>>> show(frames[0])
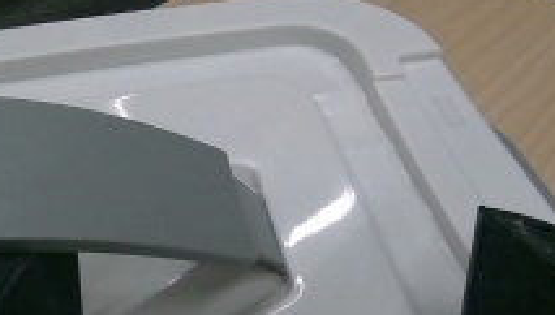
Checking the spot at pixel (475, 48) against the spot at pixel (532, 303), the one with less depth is the spot at pixel (532, 303).
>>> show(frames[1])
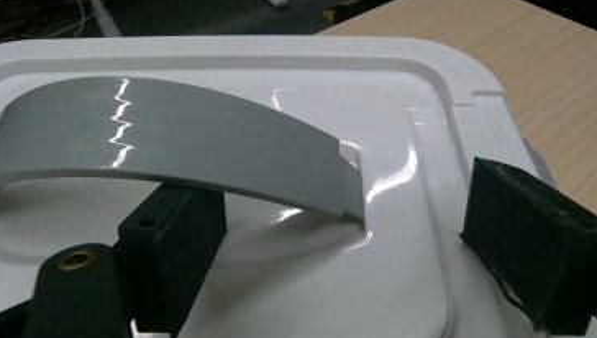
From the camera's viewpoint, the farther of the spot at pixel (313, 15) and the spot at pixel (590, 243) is the spot at pixel (313, 15).
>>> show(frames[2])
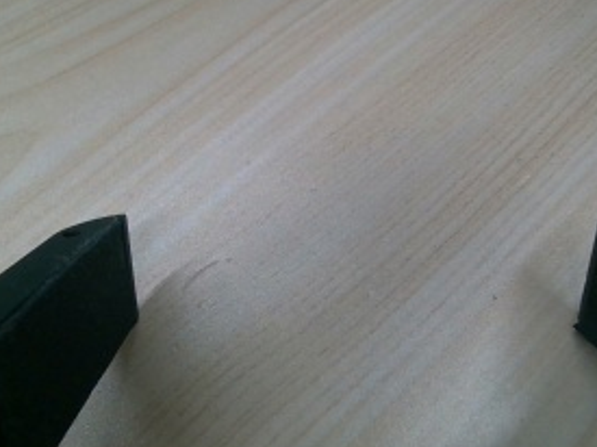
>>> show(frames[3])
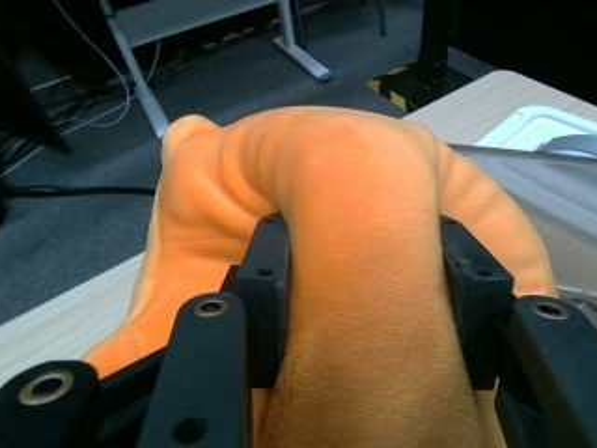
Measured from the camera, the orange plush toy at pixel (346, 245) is 86 mm away.
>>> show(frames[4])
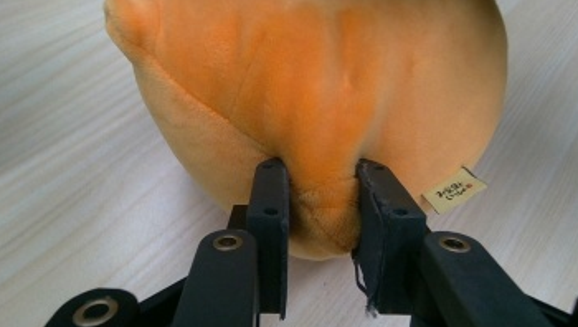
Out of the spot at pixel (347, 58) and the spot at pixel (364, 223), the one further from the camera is the spot at pixel (347, 58).
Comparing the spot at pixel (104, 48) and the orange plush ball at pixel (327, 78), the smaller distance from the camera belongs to the orange plush ball at pixel (327, 78).
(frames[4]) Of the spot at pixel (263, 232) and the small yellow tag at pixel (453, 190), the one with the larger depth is the small yellow tag at pixel (453, 190).
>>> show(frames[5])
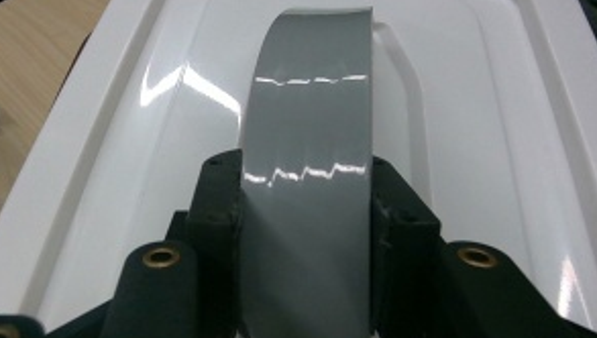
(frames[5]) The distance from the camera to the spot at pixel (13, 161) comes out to 333 mm.
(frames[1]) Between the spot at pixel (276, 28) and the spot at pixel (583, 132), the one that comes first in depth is the spot at pixel (583, 132).
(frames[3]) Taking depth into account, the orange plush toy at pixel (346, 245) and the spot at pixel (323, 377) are 27 mm apart.
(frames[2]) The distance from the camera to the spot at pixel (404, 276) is 102 mm.
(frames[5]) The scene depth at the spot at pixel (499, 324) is 57 mm.
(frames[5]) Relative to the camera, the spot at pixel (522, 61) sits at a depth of 155 mm.
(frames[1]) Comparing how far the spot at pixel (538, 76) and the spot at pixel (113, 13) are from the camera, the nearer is the spot at pixel (538, 76).
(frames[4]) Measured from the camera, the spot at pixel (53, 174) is 169 mm away.
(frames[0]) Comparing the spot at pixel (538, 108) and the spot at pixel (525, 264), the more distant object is the spot at pixel (538, 108).
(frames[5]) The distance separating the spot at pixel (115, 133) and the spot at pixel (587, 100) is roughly 138 mm.
